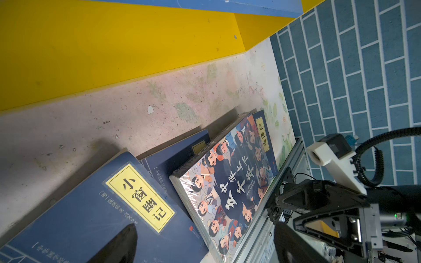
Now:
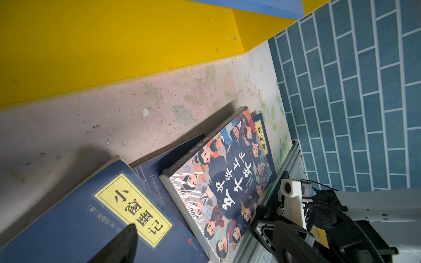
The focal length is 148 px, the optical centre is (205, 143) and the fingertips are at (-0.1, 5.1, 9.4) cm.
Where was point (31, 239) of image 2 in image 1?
[53, 218]
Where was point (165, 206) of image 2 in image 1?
[168, 195]
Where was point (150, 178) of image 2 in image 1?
[154, 169]
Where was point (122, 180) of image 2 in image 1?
[129, 169]
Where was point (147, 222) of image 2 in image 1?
[152, 209]
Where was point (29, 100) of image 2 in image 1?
[49, 99]
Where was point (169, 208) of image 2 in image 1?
[171, 197]
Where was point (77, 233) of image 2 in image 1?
[91, 216]
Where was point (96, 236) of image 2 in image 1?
[107, 219]
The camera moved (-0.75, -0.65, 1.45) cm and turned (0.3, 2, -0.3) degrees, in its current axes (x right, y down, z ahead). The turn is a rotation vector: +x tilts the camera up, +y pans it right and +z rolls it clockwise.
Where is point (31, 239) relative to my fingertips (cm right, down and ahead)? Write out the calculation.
In image 1: (53, 218)
Lens distortion: small
Corrected for the turn = (53, 218) rotated by (-0.3, -2, 0.3) degrees = (41, 221)
Disparity in y = 221 − 239 = -18 px
Pixels from centre = 221 − 143 = 78 px
Depth = (focal length × move down − pixels from centre × move ahead) / disparity = (148 × (-0.65) − 78 × 1.45) / (-18) = (-96.2 − 113.1) / (-18) = -209.3 / (-18) = 11.6 cm
Right of the camera ≈ -13.7 cm
Down from the camera ≈ 7.0 cm
Offset = (right, down, depth) − fingertips = (-13.7, 7.0, 11.6) − (-0.1, 5.1, 9.4) = (-13.6, 1.9, 2.2) cm
Between the fingers? no
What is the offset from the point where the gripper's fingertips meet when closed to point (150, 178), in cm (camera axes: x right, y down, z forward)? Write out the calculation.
In image 1: (154, 169)
Lens distortion: small
Corrected for the turn = (154, 169) rotated by (-0.3, -2, 0.3) degrees = (148, 170)
Disparity in y = 170 − 178 = -8 px, too small to triangulate
Depth ≈ 19.4 cm
Right of the camera ≈ -7.2 cm
Down from the camera ≈ 4.2 cm
Offset = (right, down, depth) − fingertips = (-7.2, 4.2, 19.4) − (-0.1, 5.1, 9.4) = (-7.1, -0.9, 10.0) cm
Between the fingers? no
